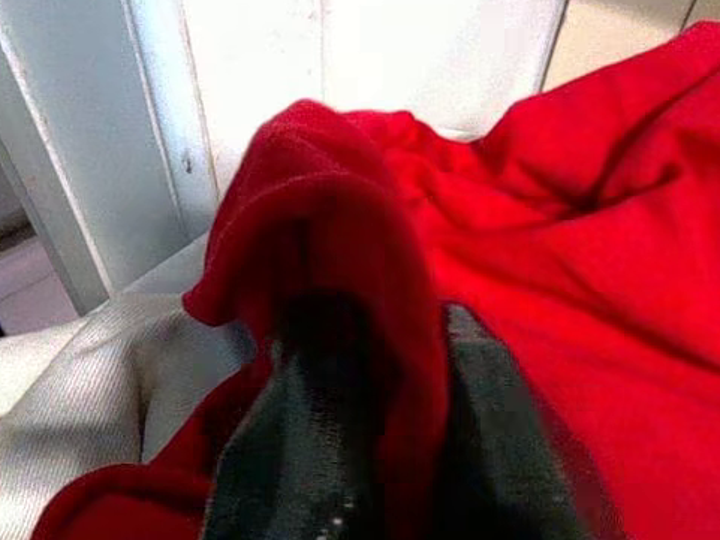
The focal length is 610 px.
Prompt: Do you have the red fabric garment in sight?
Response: yep

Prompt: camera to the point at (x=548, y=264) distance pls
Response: 12.0 centimetres

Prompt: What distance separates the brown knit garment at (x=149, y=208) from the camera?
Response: not in frame

